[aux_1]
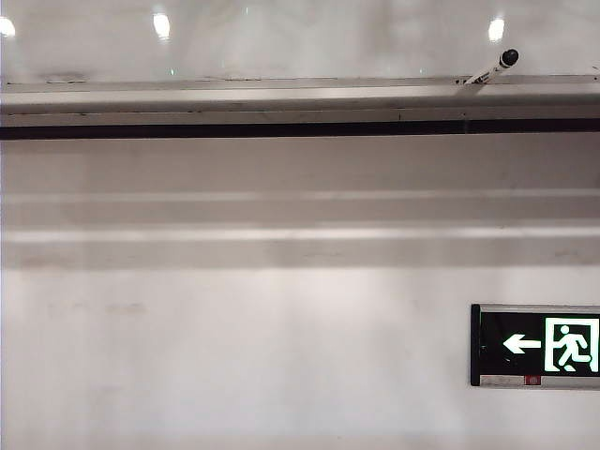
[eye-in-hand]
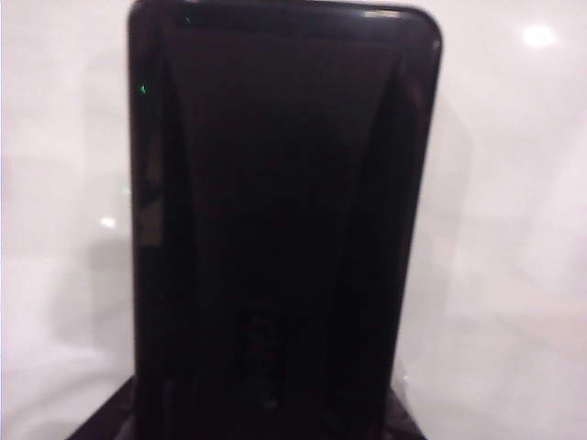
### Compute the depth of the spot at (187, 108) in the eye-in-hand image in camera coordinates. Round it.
About 3 inches.

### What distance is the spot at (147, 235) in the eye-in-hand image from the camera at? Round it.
About 3 inches.

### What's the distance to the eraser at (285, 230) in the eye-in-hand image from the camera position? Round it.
About 3 inches.

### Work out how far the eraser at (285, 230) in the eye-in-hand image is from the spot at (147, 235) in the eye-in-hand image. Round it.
About 1 inch.

